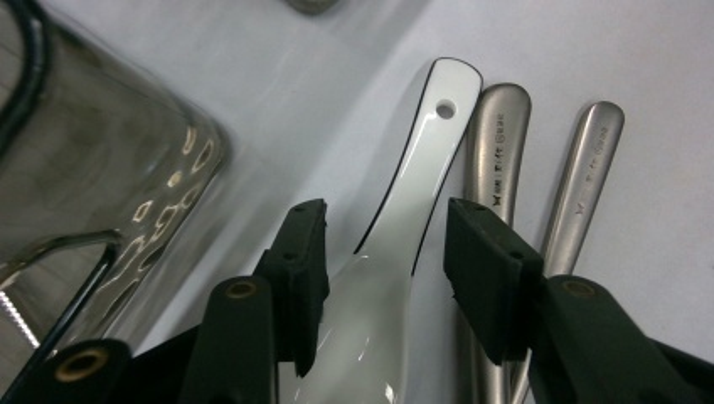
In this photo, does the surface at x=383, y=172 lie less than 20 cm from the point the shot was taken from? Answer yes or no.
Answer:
Yes
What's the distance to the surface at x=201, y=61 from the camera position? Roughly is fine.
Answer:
Roughly 12 cm
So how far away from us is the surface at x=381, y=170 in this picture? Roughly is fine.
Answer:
Roughly 12 cm
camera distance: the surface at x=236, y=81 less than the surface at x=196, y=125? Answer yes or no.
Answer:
No
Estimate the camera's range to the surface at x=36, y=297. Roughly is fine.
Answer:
Roughly 12 cm
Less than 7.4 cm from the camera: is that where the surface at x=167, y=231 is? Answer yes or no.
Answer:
No
